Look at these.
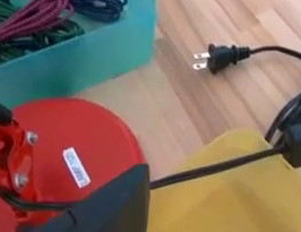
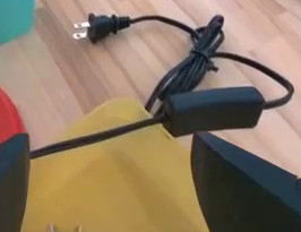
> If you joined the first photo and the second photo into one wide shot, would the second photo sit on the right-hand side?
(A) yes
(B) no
A
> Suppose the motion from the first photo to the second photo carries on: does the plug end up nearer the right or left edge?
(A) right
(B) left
B
